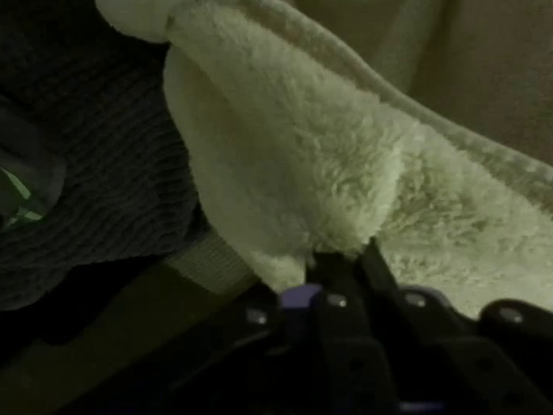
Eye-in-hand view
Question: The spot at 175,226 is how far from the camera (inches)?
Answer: 25.5in

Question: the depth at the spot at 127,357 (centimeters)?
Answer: 73.5cm

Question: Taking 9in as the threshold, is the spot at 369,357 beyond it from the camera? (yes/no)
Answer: no

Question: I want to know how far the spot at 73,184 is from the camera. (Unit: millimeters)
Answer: 544mm

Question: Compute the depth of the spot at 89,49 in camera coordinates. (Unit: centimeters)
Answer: 53.2cm

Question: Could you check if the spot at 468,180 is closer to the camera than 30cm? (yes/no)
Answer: yes

